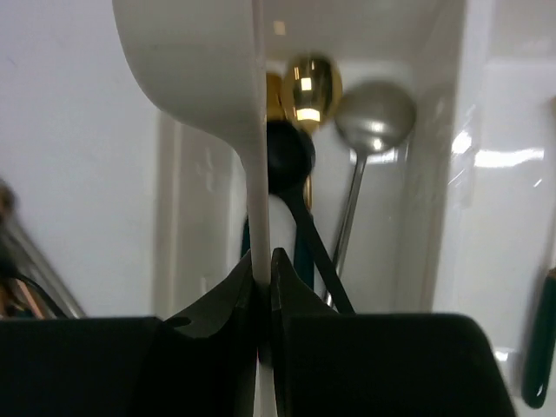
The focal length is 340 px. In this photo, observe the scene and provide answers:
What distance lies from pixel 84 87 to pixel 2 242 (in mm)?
147

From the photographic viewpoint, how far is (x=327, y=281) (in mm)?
225

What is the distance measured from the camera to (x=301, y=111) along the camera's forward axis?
0.708 feet

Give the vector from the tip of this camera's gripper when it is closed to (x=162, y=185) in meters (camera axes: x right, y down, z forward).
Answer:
(-0.053, -0.032, 0.022)

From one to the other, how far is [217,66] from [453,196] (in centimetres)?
10.6

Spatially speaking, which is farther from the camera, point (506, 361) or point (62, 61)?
point (62, 61)

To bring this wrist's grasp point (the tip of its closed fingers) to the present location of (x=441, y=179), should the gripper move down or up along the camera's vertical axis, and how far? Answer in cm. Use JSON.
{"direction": "up", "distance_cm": 3.2}

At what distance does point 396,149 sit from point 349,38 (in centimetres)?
7.5

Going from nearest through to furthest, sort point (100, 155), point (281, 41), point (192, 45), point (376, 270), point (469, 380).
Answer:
point (469, 380), point (192, 45), point (281, 41), point (376, 270), point (100, 155)

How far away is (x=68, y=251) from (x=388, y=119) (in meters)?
0.274

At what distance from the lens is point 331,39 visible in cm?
20.0

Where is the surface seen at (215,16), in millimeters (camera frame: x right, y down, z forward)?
(-14, -41, 73)

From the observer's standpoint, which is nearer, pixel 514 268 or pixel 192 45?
pixel 192 45

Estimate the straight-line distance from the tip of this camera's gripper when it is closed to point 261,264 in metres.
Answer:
0.035

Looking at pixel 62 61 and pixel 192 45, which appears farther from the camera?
pixel 62 61

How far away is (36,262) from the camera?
0.951 ft

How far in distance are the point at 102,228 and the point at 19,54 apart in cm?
16.2

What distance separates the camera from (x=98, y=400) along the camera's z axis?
0.029m

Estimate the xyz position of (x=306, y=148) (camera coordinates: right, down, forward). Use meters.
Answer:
(0.016, -0.037, 0.204)

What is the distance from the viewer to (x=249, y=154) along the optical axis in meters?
0.099

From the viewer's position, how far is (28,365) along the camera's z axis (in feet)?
0.102

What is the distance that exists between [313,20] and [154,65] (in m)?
0.133

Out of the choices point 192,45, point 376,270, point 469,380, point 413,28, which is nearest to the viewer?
point 469,380

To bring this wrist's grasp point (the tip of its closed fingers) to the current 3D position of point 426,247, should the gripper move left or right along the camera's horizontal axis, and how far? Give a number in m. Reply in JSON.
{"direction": "right", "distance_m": 0.072}

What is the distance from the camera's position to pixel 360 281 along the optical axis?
23.7 centimetres

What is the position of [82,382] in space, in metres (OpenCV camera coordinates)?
(-0.017, 0.015, 0.030)

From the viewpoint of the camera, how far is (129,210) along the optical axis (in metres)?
0.275
